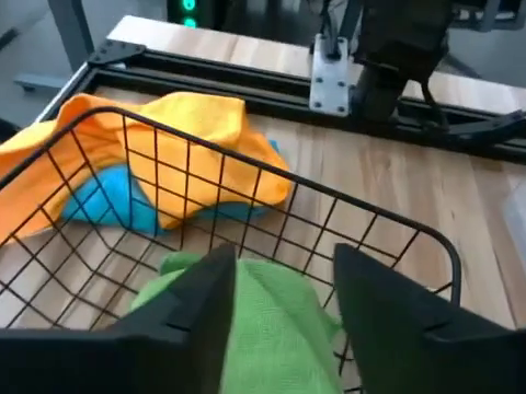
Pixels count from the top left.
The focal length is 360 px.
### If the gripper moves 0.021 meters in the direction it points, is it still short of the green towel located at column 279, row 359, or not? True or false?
true

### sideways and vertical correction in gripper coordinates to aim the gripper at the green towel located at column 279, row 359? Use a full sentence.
Move the gripper 0.001 meters to the right and 0.077 meters down.

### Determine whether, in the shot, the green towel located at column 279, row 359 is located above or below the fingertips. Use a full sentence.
The green towel located at column 279, row 359 appears below the fingertips in the shot.

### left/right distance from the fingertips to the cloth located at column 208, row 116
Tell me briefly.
Approximately 0.068 meters to the left.

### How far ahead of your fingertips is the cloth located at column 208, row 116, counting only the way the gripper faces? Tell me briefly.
Still 0.329 meters.

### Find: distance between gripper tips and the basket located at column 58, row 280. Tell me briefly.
Close to 0.280 meters.

